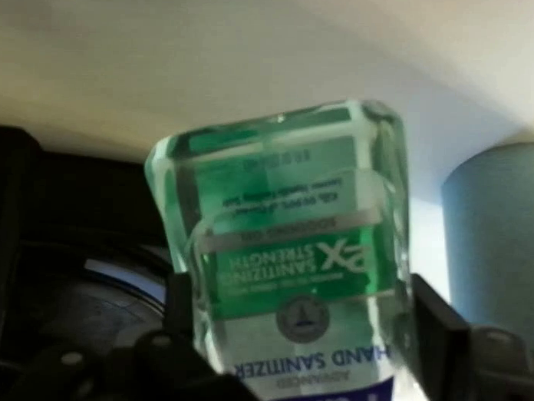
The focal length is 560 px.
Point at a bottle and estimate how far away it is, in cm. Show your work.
Pixel: (280, 187)
Endpoints: (193, 281), (407, 260)
Size in the image = sqrt((407 - 193)^2 + (281 - 260)^2) = 215 px
Actual size ≈ 5.6 cm
Distance = focal length * actual size / size in the image = 560 * 5.6 / 215 = 14.6 cm
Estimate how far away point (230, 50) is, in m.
0.212
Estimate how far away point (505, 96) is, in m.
0.224
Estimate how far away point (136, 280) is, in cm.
25.5
